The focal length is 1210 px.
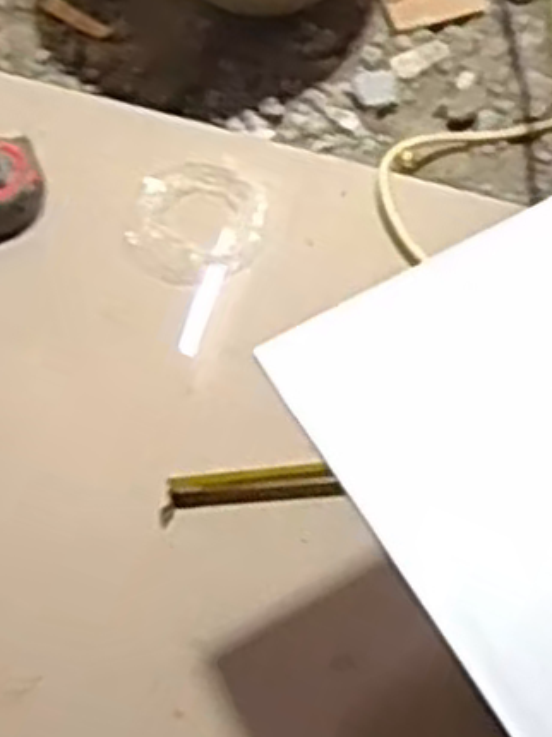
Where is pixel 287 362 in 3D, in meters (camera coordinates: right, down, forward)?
(0.005, -0.003, 0.547)

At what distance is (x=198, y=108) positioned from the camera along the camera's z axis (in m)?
0.928

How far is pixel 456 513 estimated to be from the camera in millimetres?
506

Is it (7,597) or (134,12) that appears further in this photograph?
(134,12)

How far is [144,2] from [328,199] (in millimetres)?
280

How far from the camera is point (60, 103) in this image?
0.866 m

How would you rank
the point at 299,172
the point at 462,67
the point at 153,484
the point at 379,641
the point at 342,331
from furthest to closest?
1. the point at 462,67
2. the point at 299,172
3. the point at 153,484
4. the point at 379,641
5. the point at 342,331

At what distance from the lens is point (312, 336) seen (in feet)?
1.813

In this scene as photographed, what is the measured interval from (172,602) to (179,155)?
1.020 ft

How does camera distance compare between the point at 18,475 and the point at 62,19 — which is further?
the point at 62,19

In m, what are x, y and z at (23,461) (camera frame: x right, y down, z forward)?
(-0.155, 0.058, 0.755)

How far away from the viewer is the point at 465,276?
0.567 metres

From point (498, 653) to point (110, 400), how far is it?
366 mm

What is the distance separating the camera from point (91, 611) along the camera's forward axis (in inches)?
27.84

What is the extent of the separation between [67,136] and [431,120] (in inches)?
10.40

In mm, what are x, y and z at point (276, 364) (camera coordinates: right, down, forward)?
(1, -2, 549)

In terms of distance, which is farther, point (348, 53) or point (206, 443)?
point (348, 53)

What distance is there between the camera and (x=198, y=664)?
2.253ft

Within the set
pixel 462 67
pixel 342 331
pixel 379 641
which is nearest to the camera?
pixel 342 331

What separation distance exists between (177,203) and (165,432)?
0.529 feet

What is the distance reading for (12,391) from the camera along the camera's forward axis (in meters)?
0.772

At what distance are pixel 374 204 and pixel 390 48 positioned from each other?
0.181m

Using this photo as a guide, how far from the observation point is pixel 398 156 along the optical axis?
0.867 meters
